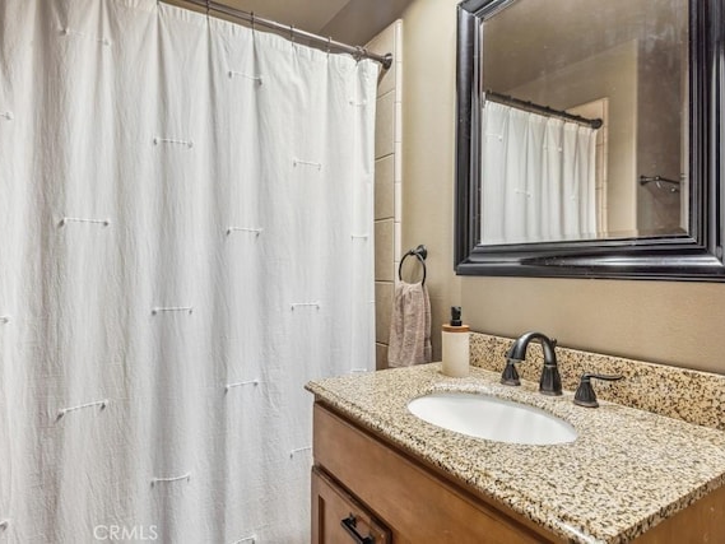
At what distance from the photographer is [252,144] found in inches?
54.2

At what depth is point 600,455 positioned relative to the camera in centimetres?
68

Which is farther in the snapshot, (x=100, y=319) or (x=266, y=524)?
(x=266, y=524)

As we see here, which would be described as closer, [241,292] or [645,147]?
[645,147]

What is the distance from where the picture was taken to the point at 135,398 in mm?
1195

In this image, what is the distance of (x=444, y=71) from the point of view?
1.43 meters

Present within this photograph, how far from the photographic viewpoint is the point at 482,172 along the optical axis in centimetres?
129

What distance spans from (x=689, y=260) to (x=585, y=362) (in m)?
0.30

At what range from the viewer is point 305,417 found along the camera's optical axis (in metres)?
1.48

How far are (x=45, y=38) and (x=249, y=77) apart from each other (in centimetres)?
54

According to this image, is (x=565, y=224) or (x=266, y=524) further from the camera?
(x=266, y=524)

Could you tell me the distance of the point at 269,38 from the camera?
1.41 m

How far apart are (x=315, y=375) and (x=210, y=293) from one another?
46 centimetres

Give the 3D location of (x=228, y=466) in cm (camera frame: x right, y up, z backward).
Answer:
(-42, -61, -134)

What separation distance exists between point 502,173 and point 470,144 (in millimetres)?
140

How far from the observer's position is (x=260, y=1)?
185 cm

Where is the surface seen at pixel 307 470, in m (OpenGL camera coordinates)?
(-0.19, -0.69, -1.49)

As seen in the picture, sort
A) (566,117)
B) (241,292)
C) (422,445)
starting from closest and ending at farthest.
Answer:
1. (422,445)
2. (566,117)
3. (241,292)

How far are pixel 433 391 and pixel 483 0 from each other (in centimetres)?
112

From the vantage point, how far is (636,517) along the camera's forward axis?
512mm

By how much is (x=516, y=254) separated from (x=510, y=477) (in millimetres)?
694

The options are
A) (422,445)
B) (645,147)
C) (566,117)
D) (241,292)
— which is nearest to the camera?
(422,445)

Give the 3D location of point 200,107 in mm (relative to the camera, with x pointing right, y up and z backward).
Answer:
(-493, 500, -1290)
